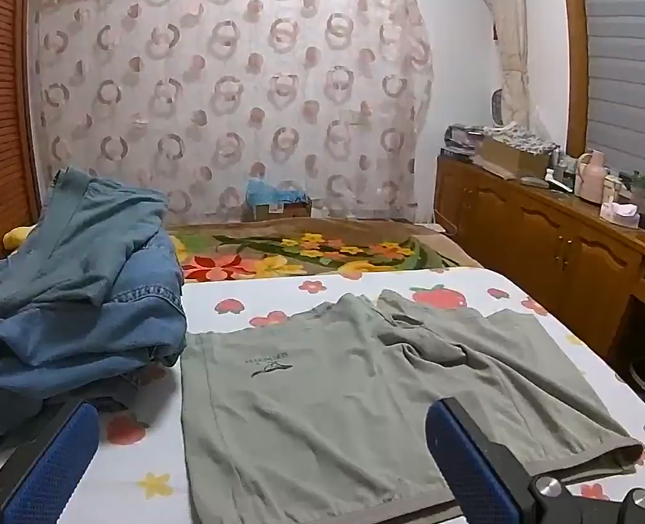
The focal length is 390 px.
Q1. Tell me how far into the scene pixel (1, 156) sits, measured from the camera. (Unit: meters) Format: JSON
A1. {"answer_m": 0.81}

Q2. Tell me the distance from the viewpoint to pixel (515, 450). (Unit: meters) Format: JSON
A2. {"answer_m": 0.26}

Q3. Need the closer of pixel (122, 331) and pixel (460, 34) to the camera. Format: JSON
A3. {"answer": "pixel (122, 331)"}

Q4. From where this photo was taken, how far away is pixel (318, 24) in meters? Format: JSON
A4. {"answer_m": 1.88}

